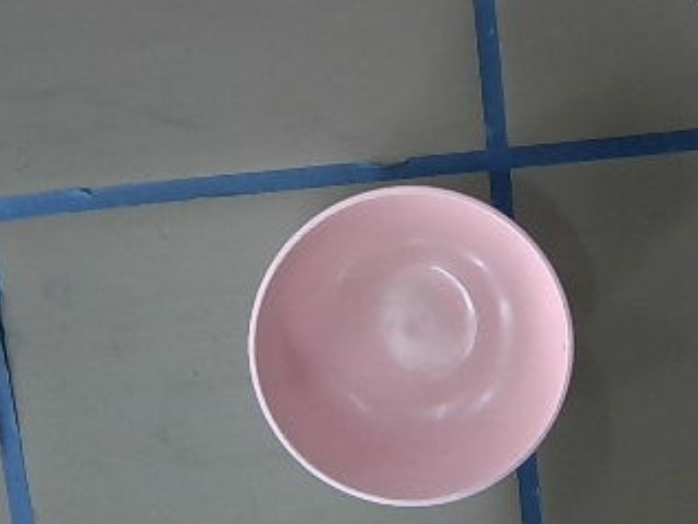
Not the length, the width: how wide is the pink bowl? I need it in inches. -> Somewhere near 5.2 inches.
